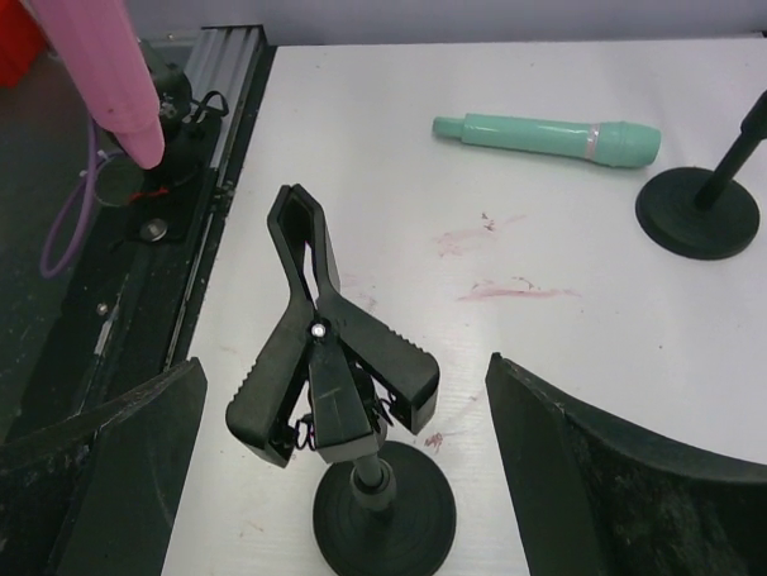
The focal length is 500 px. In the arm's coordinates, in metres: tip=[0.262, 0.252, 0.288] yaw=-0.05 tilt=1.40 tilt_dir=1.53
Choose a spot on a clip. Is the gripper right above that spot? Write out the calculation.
Clip: at (325, 361)
Going straight down, the gripper lands at: (345, 372)
Gap right in the image ≈ -0.003 m
Gap up in the image ≈ -0.008 m, after correcting for the viewing angle (in raw pixels, the point is above the landing spot)
Image right, in the arm's axes = (cos(yaw), sin(yaw)) = (cos(-0.05), sin(-0.05)) = (0.999, -0.050)
Image up, in the arm's axes = (-sin(yaw), cos(yaw)) = (0.050, 0.999)
Move = gap right · image right + gap up · image up = -0.003 · (0.999, -0.050) + (-0.008) · (0.050, 0.999) = (-0.003, -0.008) m
New position = tip + move = (0.262, 0.252) + (-0.003, -0.008) = (0.259, 0.244) m
Length of the move = √((-0.003)² + (-0.008)²) = 0.009 m
Lined up (within 0.02 m)? 0.009 < 0.02, so yes
